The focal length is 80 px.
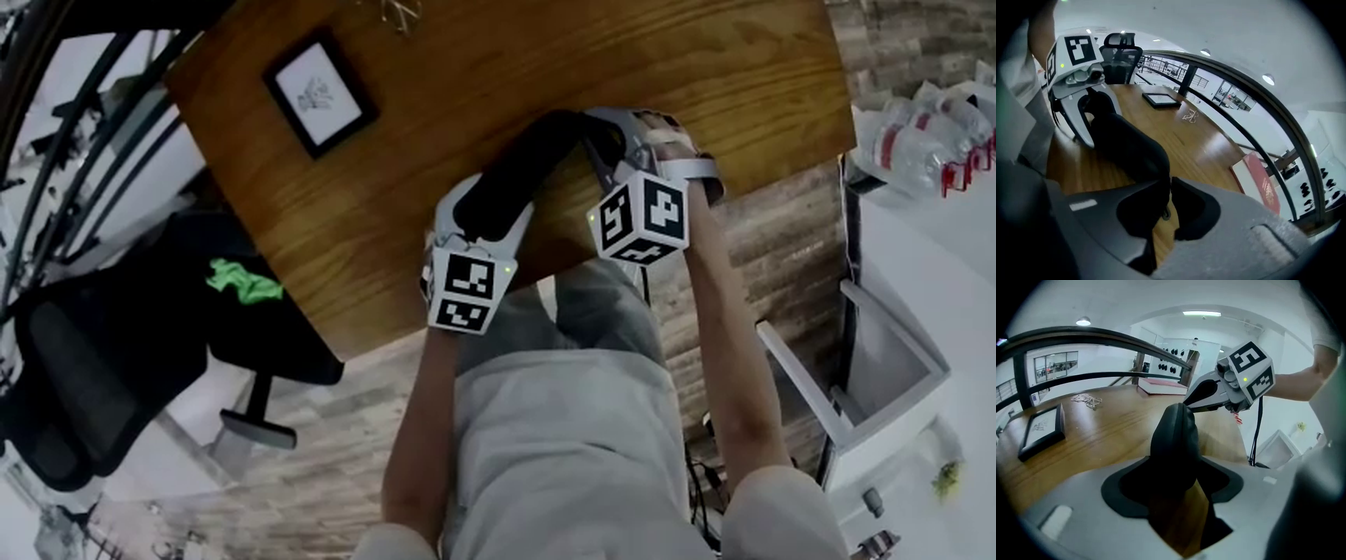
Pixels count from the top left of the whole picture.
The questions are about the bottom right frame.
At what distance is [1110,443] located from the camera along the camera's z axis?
11.6cm

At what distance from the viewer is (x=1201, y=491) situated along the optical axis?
89 millimetres

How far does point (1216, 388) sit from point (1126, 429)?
0.671ft

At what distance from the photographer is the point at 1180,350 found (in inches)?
114.09

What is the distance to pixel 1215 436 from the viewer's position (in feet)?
0.68

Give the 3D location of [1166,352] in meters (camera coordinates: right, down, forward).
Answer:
(-0.049, -0.575, 0.615)

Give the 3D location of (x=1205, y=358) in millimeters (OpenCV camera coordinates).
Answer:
(1251, -2248, 2577)

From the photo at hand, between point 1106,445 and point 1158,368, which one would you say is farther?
point 1158,368

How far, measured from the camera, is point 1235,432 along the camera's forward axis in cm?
25.9

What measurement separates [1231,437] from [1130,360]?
245.4 cm

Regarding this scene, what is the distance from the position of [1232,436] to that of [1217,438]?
0.08 meters

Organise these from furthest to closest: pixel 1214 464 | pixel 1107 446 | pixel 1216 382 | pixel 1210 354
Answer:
pixel 1210 354
pixel 1216 382
pixel 1107 446
pixel 1214 464

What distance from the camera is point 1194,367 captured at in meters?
1.21

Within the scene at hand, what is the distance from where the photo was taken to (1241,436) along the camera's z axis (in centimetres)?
24.1

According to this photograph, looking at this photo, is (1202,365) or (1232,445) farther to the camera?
(1202,365)

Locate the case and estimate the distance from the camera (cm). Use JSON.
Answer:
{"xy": [1174, 436], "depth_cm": 9.7}

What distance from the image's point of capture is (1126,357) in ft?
5.21

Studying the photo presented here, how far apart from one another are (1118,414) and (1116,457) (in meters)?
0.12
